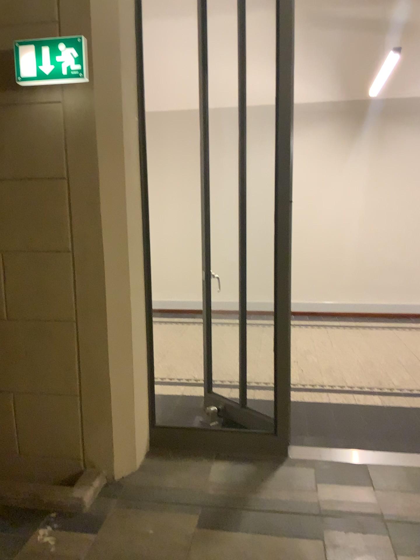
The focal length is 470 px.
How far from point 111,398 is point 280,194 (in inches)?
58.7

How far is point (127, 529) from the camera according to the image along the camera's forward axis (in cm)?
221

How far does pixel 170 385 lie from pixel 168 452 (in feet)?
3.79

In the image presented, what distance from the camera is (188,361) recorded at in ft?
14.0

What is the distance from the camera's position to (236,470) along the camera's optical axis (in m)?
2.70

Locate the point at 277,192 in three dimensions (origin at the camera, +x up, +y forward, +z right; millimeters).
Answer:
(459, 2627, 388)

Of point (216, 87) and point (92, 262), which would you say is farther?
point (216, 87)

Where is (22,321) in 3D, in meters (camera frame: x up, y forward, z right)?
(-0.27, 2.63, -1.06)

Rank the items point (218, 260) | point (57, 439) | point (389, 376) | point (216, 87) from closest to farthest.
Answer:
1. point (57, 439)
2. point (218, 260)
3. point (216, 87)
4. point (389, 376)

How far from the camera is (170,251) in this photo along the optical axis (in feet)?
9.55

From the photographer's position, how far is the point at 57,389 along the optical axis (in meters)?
2.65

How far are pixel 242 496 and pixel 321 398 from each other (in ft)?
4.84

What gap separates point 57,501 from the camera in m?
2.38

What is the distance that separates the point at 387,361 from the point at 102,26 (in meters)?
3.79

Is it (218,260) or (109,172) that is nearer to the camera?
(109,172)

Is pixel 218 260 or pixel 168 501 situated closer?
pixel 168 501

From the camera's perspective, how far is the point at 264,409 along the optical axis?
134 inches

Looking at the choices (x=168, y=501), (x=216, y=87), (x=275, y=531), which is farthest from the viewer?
(x=216, y=87)

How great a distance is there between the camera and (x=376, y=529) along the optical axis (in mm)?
2193

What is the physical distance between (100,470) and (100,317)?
89cm

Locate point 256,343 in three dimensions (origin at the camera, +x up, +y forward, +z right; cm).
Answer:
(-62, 414, 42)

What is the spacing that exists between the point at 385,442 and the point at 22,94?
2.99m

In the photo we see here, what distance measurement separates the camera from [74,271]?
2537 mm
